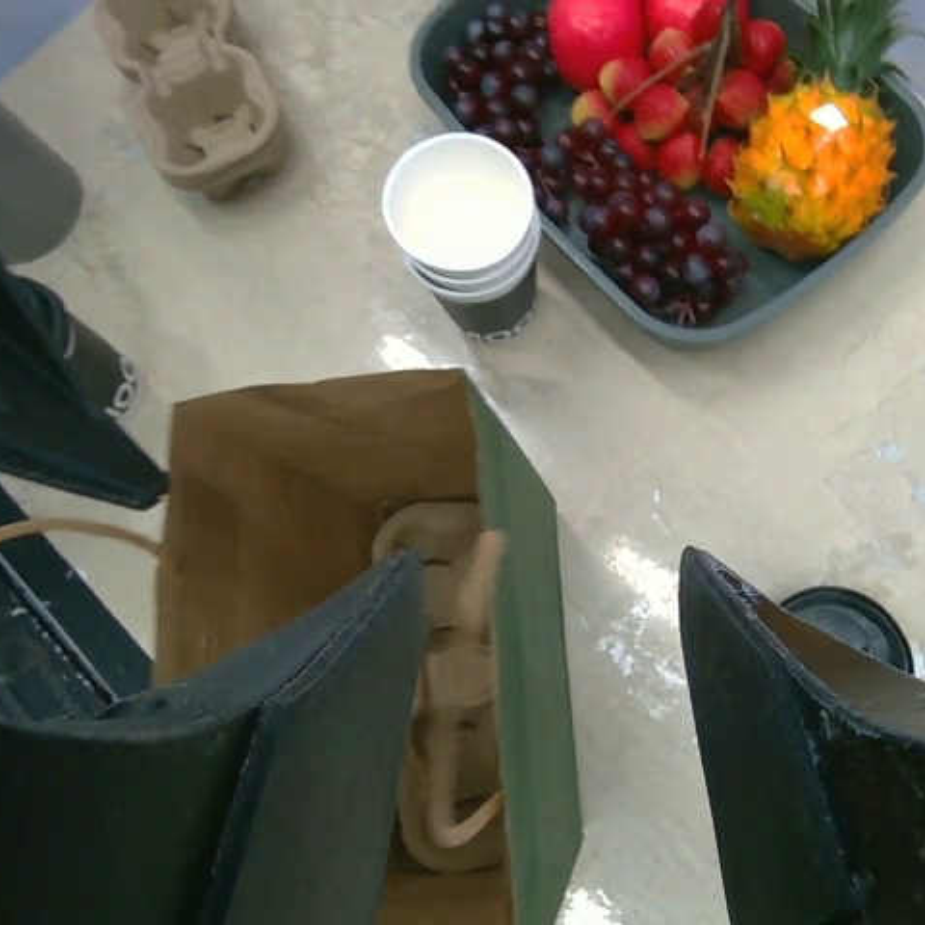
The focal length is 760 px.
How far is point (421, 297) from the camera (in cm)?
58.1
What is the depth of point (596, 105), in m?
0.562
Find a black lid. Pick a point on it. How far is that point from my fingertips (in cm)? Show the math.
Where the fingertips would meet: pixel (549, 565), depth ≈ 14.9 cm
Black lid: pixel (846, 615), depth ≈ 47.8 cm
Forward = object depth - fingertip depth = 47.8 - 14.9 = 32.9 cm
Right of the fingertips ≈ 18.5 cm
Down from the fingertips ≈ 7.2 cm
Straight-line distance = sqrt(forward^2 + right^2 + down^2) = sqrt(32.9^2 + 18.5^2 + 7.2^2) = 38.4 cm
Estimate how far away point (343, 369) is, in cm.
57.2
